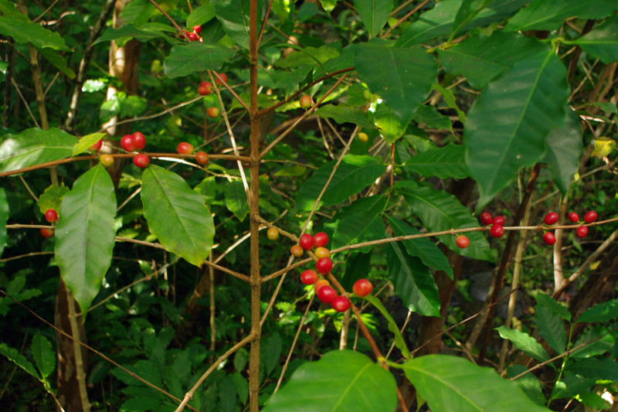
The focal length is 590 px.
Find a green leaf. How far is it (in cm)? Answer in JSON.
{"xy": [514, 121], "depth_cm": 41.7}
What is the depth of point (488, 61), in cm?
49.0
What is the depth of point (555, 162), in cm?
47.3
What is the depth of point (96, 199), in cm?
54.5
